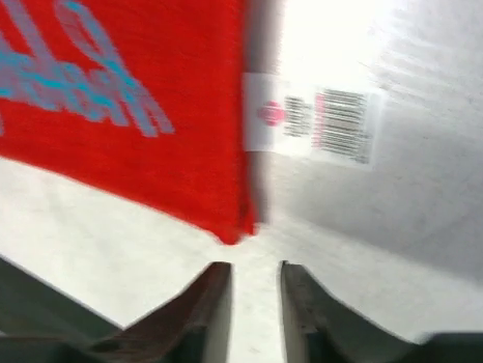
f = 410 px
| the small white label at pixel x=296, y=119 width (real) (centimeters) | 2.6 |
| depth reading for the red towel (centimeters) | 17.6 |
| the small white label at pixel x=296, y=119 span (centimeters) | 5.0 |
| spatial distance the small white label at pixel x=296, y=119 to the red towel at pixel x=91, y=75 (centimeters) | 9.4 |
